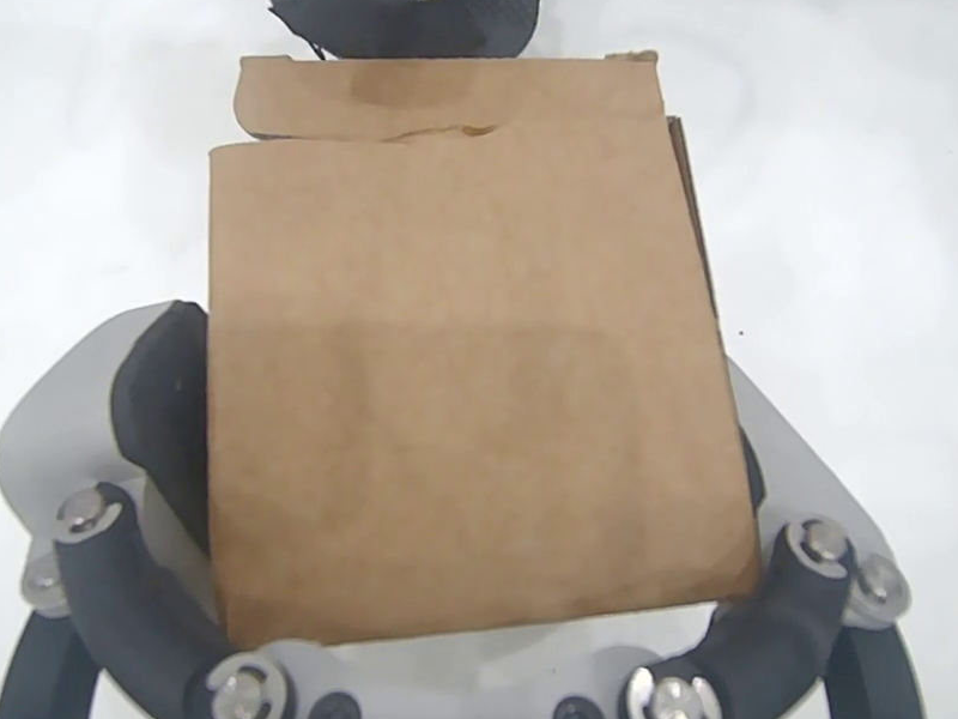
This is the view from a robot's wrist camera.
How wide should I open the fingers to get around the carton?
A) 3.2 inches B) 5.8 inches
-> A
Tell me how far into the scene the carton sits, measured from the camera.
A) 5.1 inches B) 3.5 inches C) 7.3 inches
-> B
